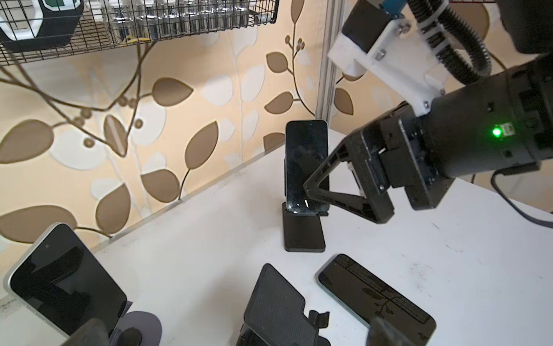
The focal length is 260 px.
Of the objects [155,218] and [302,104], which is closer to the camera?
[155,218]

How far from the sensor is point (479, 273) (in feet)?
1.456

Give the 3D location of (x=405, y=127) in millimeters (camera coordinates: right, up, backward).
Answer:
(82, 28, -189)

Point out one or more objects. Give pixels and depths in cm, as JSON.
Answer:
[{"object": "empty stand", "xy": [282, 329], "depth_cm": 26.8}, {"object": "round-footed stand", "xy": [132, 341], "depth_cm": 32.3}]

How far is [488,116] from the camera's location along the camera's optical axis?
17.6 centimetres

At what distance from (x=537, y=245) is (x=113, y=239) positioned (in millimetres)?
753

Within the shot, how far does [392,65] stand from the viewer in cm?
21.3

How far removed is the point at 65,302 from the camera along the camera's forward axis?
230mm

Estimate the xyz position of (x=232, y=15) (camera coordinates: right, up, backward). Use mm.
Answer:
(-60, 190, -340)

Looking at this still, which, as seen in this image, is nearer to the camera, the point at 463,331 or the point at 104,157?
the point at 463,331

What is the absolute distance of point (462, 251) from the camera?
476 mm

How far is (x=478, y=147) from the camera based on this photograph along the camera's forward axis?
0.182m

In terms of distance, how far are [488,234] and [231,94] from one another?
0.542 m

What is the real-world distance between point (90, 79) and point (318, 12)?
1.841 ft

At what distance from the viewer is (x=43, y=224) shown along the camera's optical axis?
1.272ft

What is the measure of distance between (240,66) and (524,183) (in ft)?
2.080

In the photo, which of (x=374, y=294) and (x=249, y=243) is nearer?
(x=374, y=294)

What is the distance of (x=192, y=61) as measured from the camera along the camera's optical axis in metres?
0.492
